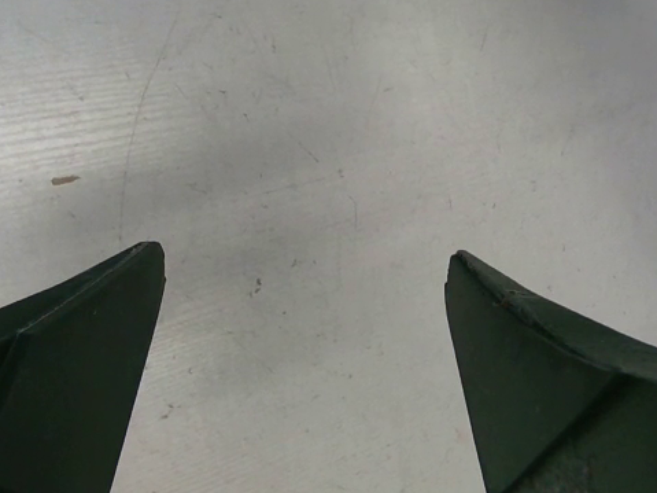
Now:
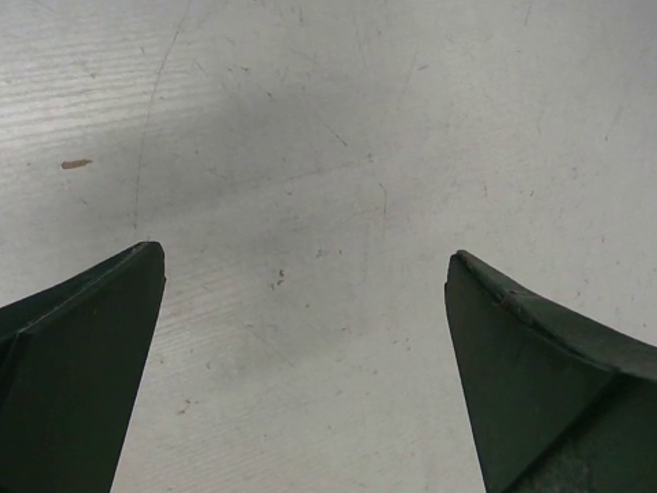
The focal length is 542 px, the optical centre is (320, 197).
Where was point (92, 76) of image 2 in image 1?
[80, 99]
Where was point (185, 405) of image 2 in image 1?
[168, 410]
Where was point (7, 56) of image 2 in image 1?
[2, 82]
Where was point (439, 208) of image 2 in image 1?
[407, 219]
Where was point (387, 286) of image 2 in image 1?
[359, 293]
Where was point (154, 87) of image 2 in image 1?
[138, 108]
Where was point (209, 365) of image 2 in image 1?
[191, 371]
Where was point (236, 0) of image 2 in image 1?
[213, 30]
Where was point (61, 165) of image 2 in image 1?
[50, 181]
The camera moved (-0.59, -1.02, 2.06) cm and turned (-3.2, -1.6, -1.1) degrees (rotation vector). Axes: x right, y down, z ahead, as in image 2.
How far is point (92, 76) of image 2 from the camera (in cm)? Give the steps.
Same point in image 1: (80, 99)
Lens distortion: small
With the camera's turn undone = (80, 99) rotated by (3.2, 1.6, 1.1) degrees = (97, 64)
Shift in y = 64 − 76 = -12 px
Pixels from centre = 64 − 197 = -133 px
Depth = (focal length × move down − pixels from centre × move ahead) / shift = (542 × (-1.02) − (-133) × 2.06) / (-12) = (-552.84 − (-273.98)) / (-12) = -278.86 / (-12) = 23.2 cm
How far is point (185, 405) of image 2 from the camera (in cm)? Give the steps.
Same point in image 1: (168, 410)
Lens distortion: small
With the camera's turn undone = (168, 410) rotated by (3.2, 1.6, 1.1) degrees = (183, 372)
Shift in y = 372 − 405 = -33 px
Pixels from centre = 372 − 197 = 175 px
Depth = (focal length × move down − pixels from centre × move ahead) / shift = (542 × (-1.02) − 175 × 2.06) / (-33) = (-552.84 − 360.5) / (-33) = -913.34 / (-33) = 27.7 cm
